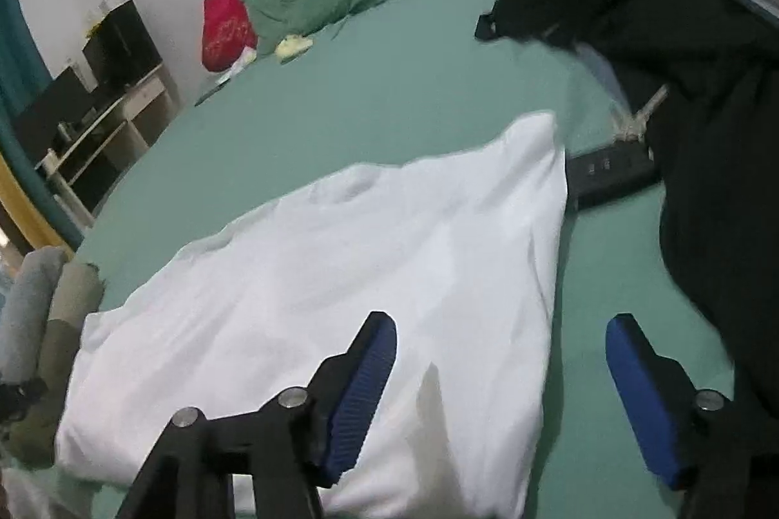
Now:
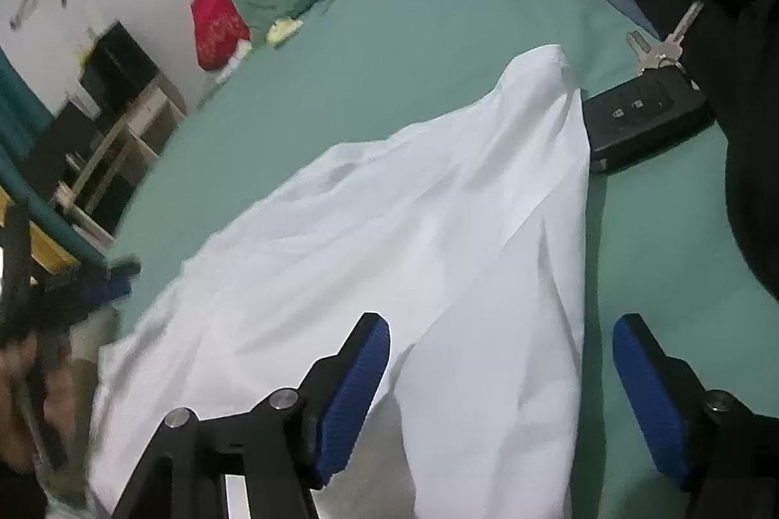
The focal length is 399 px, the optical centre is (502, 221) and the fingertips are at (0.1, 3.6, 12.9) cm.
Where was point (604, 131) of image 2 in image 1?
[579, 181]
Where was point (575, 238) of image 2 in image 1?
[553, 255]
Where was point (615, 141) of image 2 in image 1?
[586, 190]
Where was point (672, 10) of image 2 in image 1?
[645, 91]
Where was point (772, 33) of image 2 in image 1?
[713, 121]
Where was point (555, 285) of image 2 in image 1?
[536, 288]
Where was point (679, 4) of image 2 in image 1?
[651, 86]
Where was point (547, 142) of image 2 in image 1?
[537, 184]
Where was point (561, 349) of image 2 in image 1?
[539, 337]
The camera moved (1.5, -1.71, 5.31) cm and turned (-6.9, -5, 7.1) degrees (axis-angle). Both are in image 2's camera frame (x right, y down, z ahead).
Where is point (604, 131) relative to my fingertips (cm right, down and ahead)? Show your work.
Match in image 1: (579, 181)
Lens distortion: too large to triangulate
Depth ≈ 16.0 cm
Right of the camera ≈ 4.2 cm
Down from the camera ≈ -3.8 cm
Offset = (right, down, depth) − fingertips = (4.2, -3.8, 16.0) − (0.1, 3.6, 12.9) = (4.1, -7.4, 3.1) cm
Between the fingers? no
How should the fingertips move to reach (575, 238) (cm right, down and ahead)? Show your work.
Match in image 1: (553, 255)
Lens distortion: small
With the camera's turn undone = (553, 255) rotated by (6.9, 5, -7.1) degrees = (590, 198)
Shift in y = 198 − 238 = -40 px
Pixels from centre = 198 − 221 = -23 px
Depth = (focal length × move down − pixels from centre × move ahead) ÷ shift = (399 × (-1.71) − (-23) × 5.31) ÷ (-40) = (-682.29 − (-122.13)) ÷ (-40) = -560.16 ÷ (-40) = 14.0 cm
Right of the camera = (x − centre x) × depth ÷ focal length = (575 − 502) × 14.0 ÷ 399 = 2.6 cm
Down from the camera = (y − centre y) × depth ÷ focal length = (238 − 221) × 14.0 ÷ 399 = 0.6 cm
Offset = (right, down, depth) − fingertips = (2.6, 0.6, 14.0) − (0.1, 3.6, 12.9) = (2.5, -3.0, 1.1) cm
Between the fingers? no
